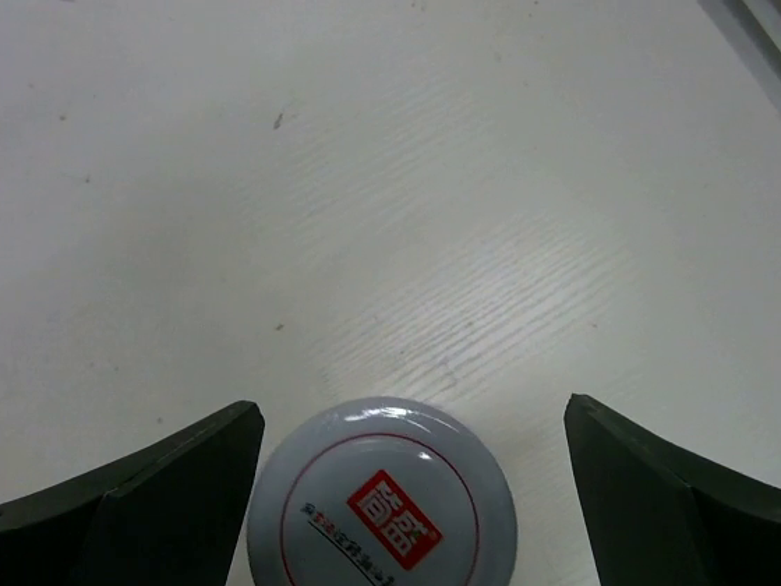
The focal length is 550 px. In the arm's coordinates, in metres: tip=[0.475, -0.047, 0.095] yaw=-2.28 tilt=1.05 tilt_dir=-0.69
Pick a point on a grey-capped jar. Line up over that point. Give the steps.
Grey-capped jar: pixel (382, 536)
Where the gripper would land: (412, 410)
Error right in the image ~ -0.004 m
Error up in the image ~ -0.029 m
Image right, in the arm's axes = (cos(yaw), sin(yaw)) = (cos(-2.28), sin(-2.28)) = (-0.651, -0.759)
Image up, in the arm's axes = (-sin(yaw), cos(yaw)) = (0.759, -0.651)
Move = error right * image right + error up * image up = -0.004 * (-0.651, -0.759) + (-0.029) * (0.759, -0.651) = (-0.019, 0.022) m
Target = tip + move = (0.475, -0.047) + (-0.019, 0.022) = (0.456, -0.025) m
Distance to move = sqrt((-0.019)**2 + 0.022**2) = 0.029 m
Already lined up (within 0.02 m)? 0.029 >= 0.02, so no
